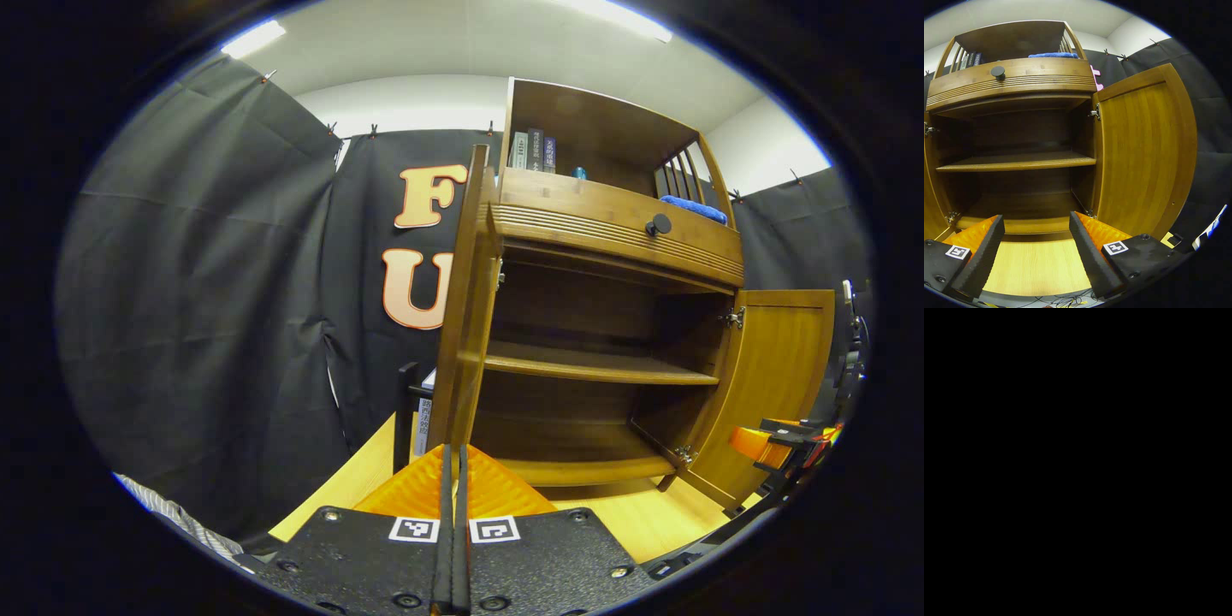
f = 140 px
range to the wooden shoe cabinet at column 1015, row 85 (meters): 0.305
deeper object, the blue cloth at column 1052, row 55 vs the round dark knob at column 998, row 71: blue cloth
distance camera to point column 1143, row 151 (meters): 0.260
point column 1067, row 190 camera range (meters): 0.832
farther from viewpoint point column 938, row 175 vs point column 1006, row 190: point column 1006, row 190
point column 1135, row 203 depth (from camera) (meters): 0.278
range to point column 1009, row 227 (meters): 0.415
